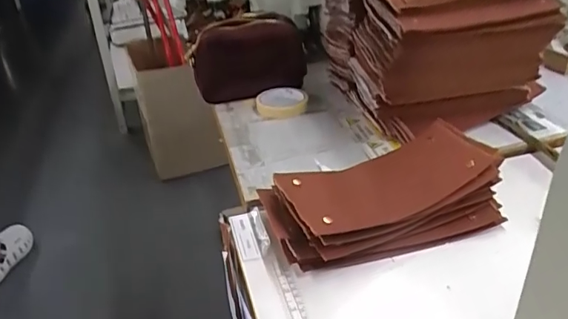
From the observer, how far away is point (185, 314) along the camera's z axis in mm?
1517

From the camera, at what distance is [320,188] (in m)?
0.57

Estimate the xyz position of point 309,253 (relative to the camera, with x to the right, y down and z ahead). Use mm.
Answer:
(28, 101, 539)

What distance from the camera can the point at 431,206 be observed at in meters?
0.56

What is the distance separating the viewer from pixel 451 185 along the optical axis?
56.9 cm

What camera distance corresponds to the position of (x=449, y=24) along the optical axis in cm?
66.4

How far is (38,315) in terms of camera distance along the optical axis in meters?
1.41

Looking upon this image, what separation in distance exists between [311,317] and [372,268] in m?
0.09

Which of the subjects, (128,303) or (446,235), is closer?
(446,235)

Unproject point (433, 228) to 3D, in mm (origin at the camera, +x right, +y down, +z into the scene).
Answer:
(170, 78, 566)

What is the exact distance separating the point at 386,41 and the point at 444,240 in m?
0.28

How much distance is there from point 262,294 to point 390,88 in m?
0.33

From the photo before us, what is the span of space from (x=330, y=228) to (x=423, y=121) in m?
0.28

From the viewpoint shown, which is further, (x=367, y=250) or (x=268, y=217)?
(x=268, y=217)

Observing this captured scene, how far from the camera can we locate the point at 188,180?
1.78 metres

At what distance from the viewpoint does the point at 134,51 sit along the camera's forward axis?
188.5 centimetres

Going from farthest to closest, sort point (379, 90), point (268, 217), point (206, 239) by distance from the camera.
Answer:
point (206, 239)
point (379, 90)
point (268, 217)

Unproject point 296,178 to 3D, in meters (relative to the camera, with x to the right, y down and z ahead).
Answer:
(0.015, 0.022, 0.587)

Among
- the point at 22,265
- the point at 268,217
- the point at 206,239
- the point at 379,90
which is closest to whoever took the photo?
the point at 268,217

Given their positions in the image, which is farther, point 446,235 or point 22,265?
point 22,265

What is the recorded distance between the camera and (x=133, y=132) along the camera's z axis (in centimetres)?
211.8

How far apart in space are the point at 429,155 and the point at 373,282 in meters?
0.17

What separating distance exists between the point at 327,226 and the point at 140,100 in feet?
4.40
